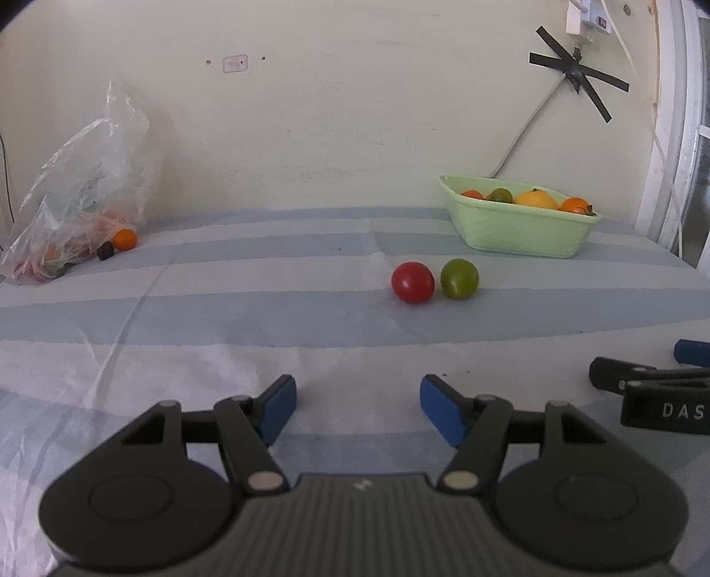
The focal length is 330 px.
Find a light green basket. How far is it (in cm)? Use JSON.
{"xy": [499, 227], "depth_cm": 29.1}
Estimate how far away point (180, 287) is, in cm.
25.1
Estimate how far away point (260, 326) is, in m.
0.209
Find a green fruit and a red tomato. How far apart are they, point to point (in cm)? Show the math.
Green fruit: at (459, 275), depth ~ 22.6 cm
Red tomato: at (412, 281), depth ~ 22.0 cm
Gap in the image plane ~ 3.5 cm
Depth gap = 22.6 - 22.0 = 0.6 cm
Total distance = sqrt(gap in the image plane**2 + depth gap**2) = sqrt(3.5**2 + 0.6**2) = 3.6 cm
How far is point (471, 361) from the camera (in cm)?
18.3
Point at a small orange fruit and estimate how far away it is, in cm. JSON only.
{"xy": [124, 239], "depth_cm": 32.9}
